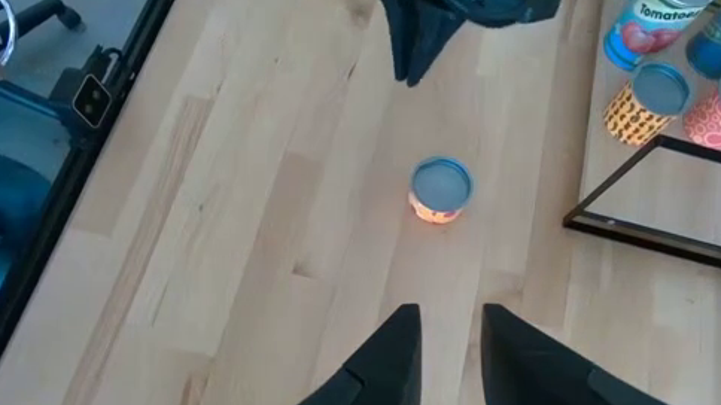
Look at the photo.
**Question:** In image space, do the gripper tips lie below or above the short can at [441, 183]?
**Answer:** Below

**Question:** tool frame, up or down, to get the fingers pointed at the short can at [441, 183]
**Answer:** Down

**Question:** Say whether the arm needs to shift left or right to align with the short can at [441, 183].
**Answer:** Right

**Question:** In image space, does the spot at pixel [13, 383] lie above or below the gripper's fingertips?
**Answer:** Below

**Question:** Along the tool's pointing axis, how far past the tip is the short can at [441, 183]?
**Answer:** 399 millimeters

